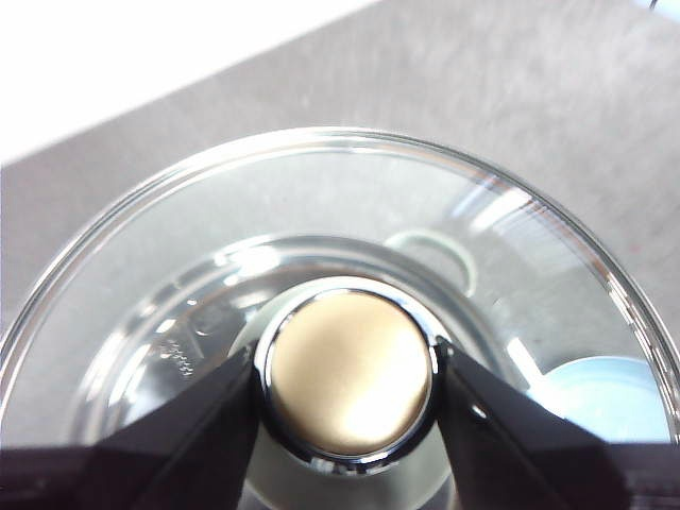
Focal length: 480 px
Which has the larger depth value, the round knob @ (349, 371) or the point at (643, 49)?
point at (643, 49)
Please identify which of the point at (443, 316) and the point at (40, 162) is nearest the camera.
point at (443, 316)
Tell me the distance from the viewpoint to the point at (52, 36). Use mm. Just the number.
507
